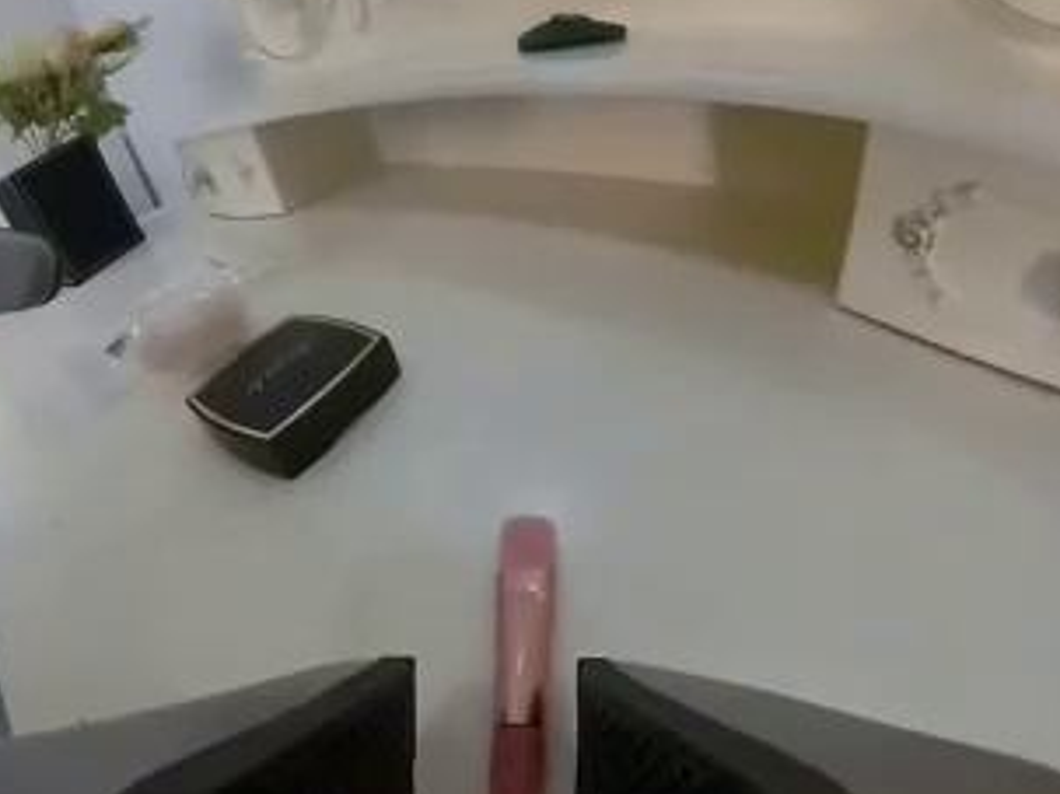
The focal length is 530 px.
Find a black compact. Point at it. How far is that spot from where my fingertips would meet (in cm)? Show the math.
Where the fingertips would meet: pixel (479, 647), depth ~ 10.7 cm
Black compact: pixel (281, 403), depth ~ 17.5 cm
Ahead = object depth - fingertip depth = 17.5 - 10.7 = 6.8 cm
Right of the fingertips ~ -7.3 cm
Down from the fingertips ~ -5.1 cm
Straight-line distance = sqrt(ahead**2 + right**2 + down**2) = sqrt(6.8**2 + (-7.3)**2 + (-5.1)**2) = 11.2 cm
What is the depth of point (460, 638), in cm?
12.2
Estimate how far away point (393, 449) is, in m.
0.18
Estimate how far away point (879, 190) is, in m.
0.15
